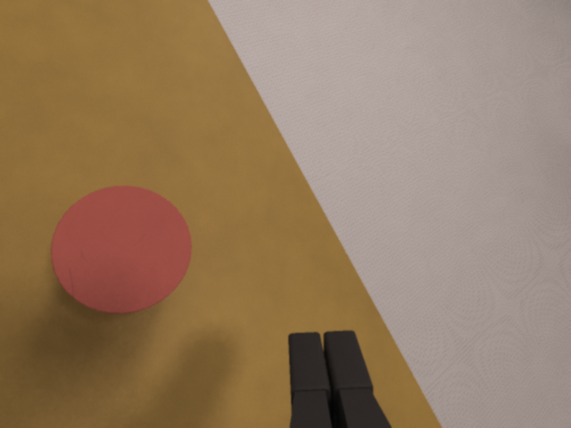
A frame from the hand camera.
[request] tcp to the cylinder along the approach axis, how far
Report lengths in mm.
[reply] 49 millimeters
[request] Find: distance between gripper tips and the surface at (334,290). Report lengths in mm.
[reply] 149 millimeters
[request] The cylinder sits on which side of the fingers, left or right?
[reply] Left
